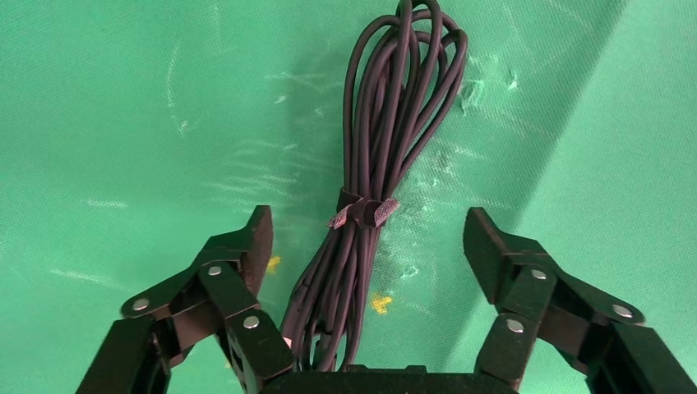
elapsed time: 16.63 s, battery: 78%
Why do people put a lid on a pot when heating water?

A lid keeps the heat in, so the water boils faster.

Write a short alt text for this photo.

A bundled dark cable lies on a green surface between the black fingers of a gripper.

Where along the depth axis is the spot at pixel (41,31), counting from the camera? (in centimeters) Just the number.

16.7

how far between the coil near (386,123) and the spot at pixel (370,217)
(in centimeters) Just the number.

4.0

What depth would a depth sensor at the camera report for the spot at pixel (356,326)? (in centimeters) Just the number.

17.1

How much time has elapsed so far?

The elapsed time is 16.63 s.

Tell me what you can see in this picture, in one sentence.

I can see a dark cord folded into loops and tied around the middle, resting on a scuffed green surface with my black gripper fingers open on either side.

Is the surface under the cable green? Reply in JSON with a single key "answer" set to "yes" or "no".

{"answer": "yes"}

Range to the coil near (386,123)? (in centimeters) Just the number.

14.8

